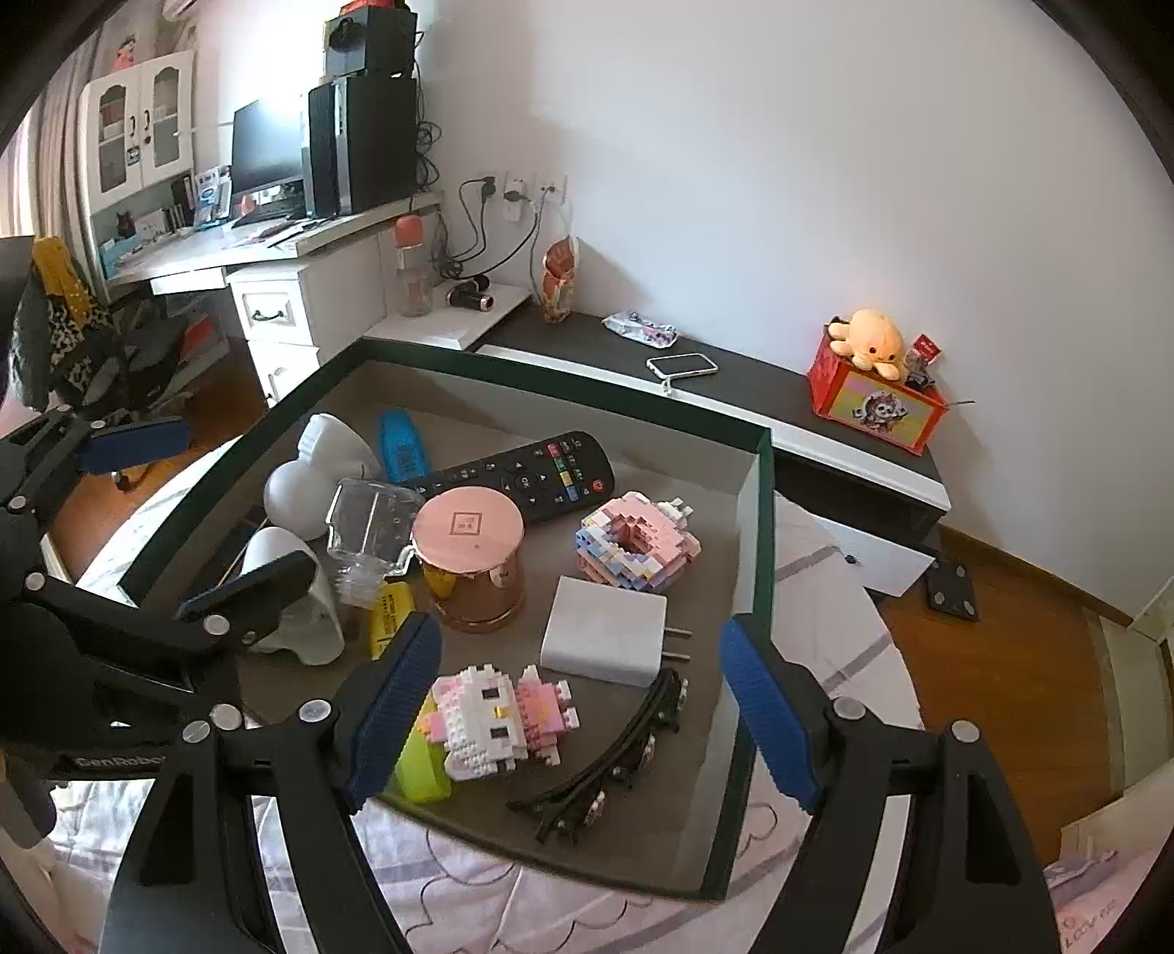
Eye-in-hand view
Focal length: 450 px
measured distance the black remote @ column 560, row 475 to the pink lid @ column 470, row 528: 3.3in.
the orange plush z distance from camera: 30.9in.
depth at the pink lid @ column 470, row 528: 6.9in.
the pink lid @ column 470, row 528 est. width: 1.8in.
